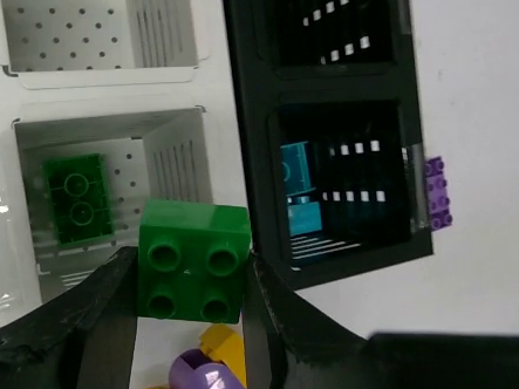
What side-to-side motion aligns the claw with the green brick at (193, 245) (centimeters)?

right 0.2 cm

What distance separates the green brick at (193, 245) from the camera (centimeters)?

13.3 cm

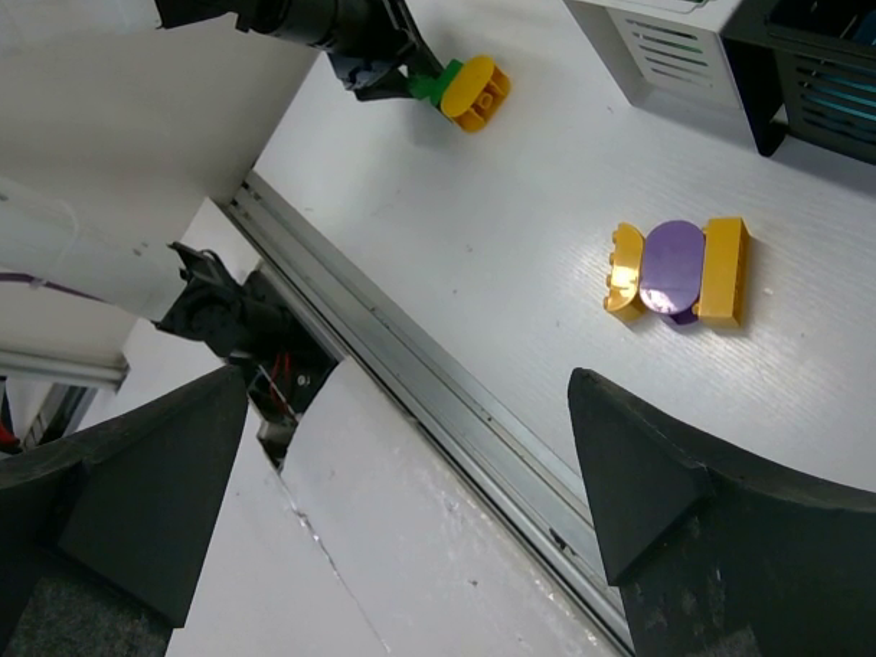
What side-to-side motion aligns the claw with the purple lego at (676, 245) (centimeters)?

right 16.3 cm

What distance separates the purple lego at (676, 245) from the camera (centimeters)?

36.0 cm

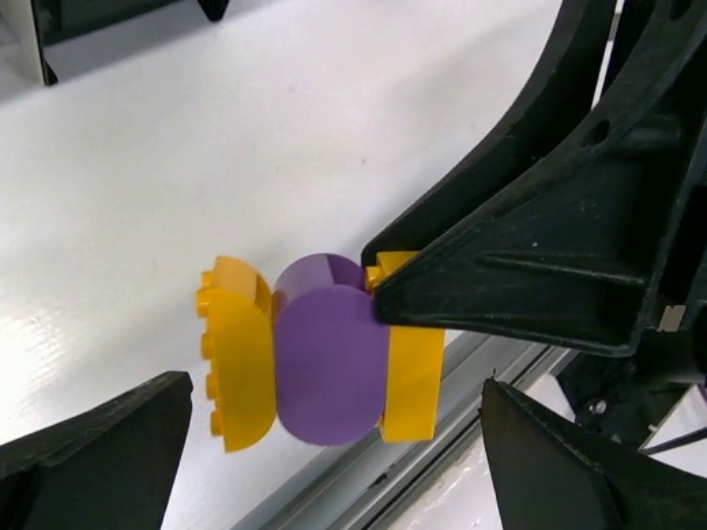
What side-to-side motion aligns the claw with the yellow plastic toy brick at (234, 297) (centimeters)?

left 3.1 cm

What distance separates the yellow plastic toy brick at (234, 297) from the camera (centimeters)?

16.4 cm

